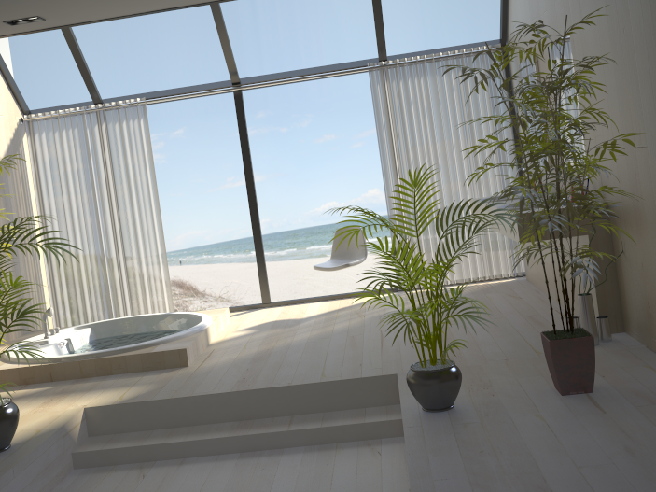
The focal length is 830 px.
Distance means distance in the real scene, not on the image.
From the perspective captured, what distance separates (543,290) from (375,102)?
2.22 metres

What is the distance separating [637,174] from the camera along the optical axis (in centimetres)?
432

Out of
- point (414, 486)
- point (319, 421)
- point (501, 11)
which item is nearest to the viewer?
point (414, 486)

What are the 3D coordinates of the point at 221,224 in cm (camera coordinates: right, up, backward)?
(-230, 47, -1778)

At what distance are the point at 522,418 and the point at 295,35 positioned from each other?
1500 centimetres

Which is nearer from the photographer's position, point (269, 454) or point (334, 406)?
point (269, 454)

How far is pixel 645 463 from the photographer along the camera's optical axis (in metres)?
3.04

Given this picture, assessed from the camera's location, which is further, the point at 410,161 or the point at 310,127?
the point at 310,127

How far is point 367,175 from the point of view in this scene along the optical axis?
17836mm

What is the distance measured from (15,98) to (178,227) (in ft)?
33.0

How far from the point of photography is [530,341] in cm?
511

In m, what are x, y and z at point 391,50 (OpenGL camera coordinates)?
(1.36, 4.16, -17.49)

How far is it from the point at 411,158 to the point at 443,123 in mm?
427

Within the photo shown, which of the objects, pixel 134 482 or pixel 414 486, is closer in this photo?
pixel 414 486

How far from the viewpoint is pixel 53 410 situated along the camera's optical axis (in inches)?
192

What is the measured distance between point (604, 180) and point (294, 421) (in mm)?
2287

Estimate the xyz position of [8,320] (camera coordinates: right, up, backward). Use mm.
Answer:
(-2715, -636, -6954)

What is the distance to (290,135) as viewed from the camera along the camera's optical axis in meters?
17.8

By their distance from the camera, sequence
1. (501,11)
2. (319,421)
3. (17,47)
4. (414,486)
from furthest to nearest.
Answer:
1. (17,47)
2. (501,11)
3. (319,421)
4. (414,486)

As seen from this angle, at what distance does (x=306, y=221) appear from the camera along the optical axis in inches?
707

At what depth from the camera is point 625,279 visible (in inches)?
190

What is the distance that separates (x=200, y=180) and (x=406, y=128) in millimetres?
10778

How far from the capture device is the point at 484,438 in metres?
3.50
